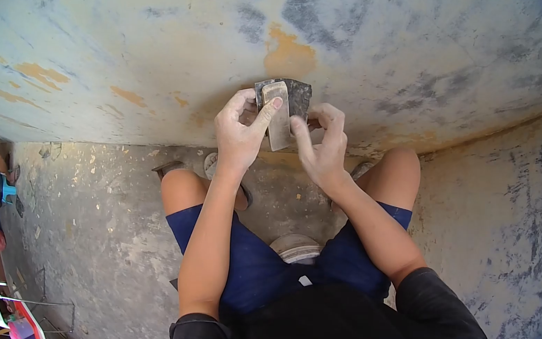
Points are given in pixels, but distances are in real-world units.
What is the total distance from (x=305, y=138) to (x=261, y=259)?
27.9 cm

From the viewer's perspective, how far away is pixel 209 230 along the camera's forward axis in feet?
1.051

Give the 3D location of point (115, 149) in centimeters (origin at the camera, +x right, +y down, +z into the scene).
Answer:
(-82.1, -10.2, 90.7)

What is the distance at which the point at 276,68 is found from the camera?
297 mm

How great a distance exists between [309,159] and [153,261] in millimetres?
946

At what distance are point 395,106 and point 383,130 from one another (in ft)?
0.525

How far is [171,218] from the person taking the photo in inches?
14.93

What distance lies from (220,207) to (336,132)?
207mm

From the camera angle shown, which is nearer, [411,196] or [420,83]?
[420,83]

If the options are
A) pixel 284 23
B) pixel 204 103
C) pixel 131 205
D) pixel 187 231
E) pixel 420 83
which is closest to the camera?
pixel 284 23

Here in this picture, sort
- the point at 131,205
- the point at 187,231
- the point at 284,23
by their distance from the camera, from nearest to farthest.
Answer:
the point at 284,23, the point at 187,231, the point at 131,205

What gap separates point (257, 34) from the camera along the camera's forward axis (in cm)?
22.2

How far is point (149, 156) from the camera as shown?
0.911m

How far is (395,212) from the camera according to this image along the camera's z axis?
0.383m

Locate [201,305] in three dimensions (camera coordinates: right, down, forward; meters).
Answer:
(-0.119, 0.235, 0.300)

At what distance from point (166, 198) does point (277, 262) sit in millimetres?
282

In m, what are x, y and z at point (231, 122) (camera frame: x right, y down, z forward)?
(-0.057, -0.067, 0.299)

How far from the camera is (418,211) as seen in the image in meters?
0.706

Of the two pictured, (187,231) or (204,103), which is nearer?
(187,231)

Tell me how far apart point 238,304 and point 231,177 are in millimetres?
265

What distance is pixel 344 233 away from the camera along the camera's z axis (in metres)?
0.477

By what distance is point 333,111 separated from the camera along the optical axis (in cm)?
28.0
